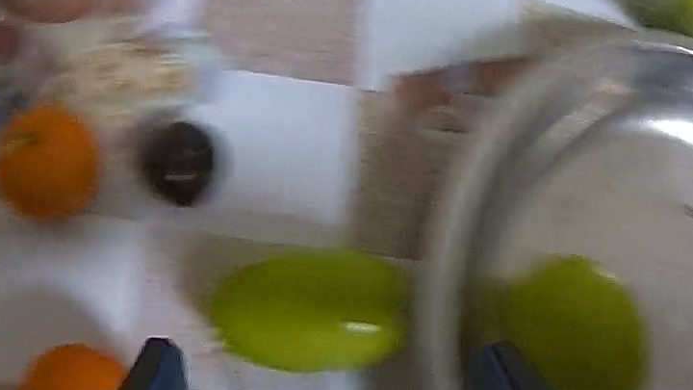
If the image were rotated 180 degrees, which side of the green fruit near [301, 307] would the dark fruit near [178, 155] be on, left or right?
Right.
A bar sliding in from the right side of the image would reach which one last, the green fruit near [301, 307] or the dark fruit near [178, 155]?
The dark fruit.
